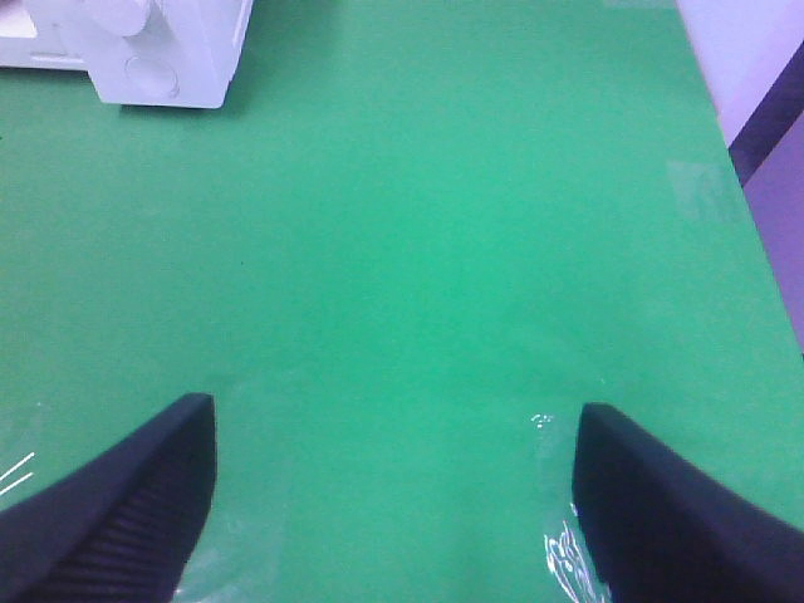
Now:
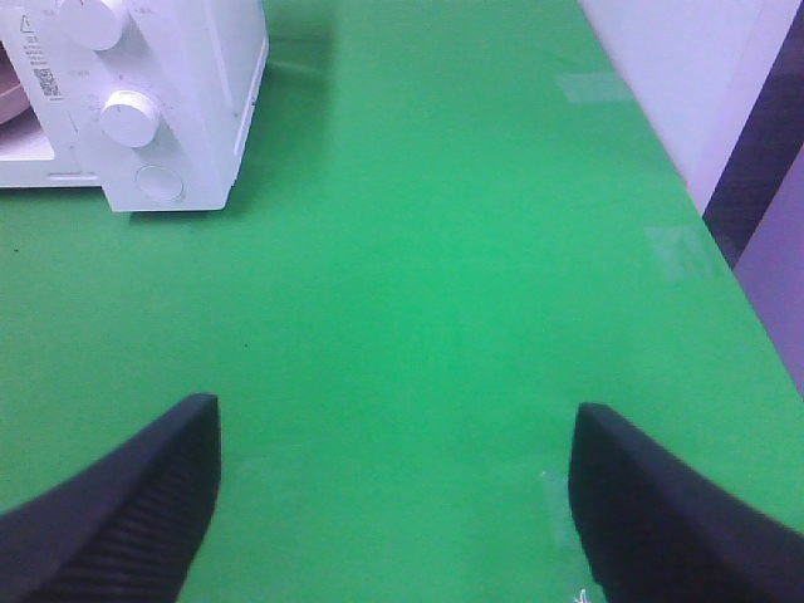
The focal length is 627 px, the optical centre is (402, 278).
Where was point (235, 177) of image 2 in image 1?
[234, 71]
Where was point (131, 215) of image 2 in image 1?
[121, 107]
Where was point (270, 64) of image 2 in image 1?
out of view
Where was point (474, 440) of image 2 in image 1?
[469, 378]
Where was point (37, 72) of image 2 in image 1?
out of view
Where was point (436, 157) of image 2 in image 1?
[454, 61]
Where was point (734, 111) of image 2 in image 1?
[784, 37]
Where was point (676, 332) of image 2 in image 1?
[685, 278]
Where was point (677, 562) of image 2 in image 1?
on the gripper
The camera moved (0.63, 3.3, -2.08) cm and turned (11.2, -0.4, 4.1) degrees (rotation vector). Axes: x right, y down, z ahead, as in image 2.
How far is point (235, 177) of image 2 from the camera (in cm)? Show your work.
Match in image 1: (234, 71)
Lens distortion: small
Without the rotation = (234, 71) rotated by (-11.2, 0.4, -4.1) degrees = (236, 212)
Disparity in y = 212 - 177 = 35 px
Pixels from centre = 212 - 278 = -66 px
Depth = (focal length * move down - pixels from centre * move ahead) / disparity = (627 * 3.3 - (-66) * (-2.08)) / 35 = (2069.1 - 137.28) / 35 = 1931.82 / 35 = 55.2 cm
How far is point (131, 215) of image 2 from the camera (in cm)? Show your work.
Match in image 1: (121, 107)
Lens distortion: small
Without the rotation = (121, 107) rotated by (-11.2, 0.4, -4.1) degrees = (128, 253)
Disparity in y = 253 - 215 = 38 px
Pixels from centre = 253 - 278 = -25 px
Depth = (focal length * move down - pixels from centre * move ahead) / disparity = (627 * 3.3 - (-25) * (-2.08)) / 38 = (2069.1 - 52) / 38 = 2017.1 / 38 = 53.1 cm
